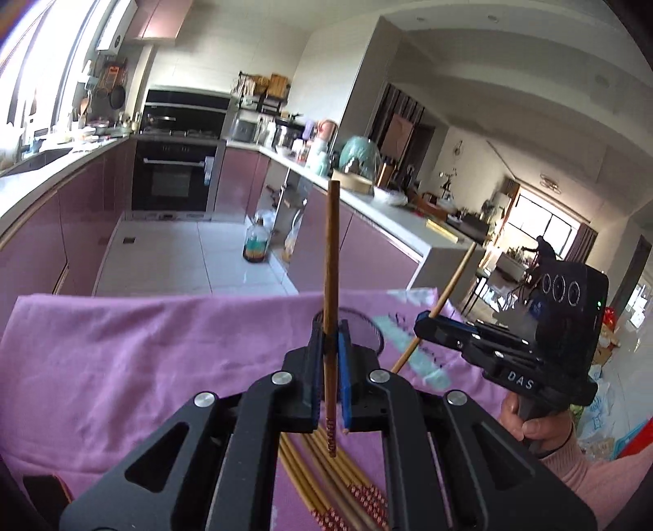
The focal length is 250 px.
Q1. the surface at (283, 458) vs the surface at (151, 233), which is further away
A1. The surface at (151, 233)

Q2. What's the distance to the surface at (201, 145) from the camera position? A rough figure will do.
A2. 1.8 m

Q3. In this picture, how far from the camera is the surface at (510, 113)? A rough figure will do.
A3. 2.1 m

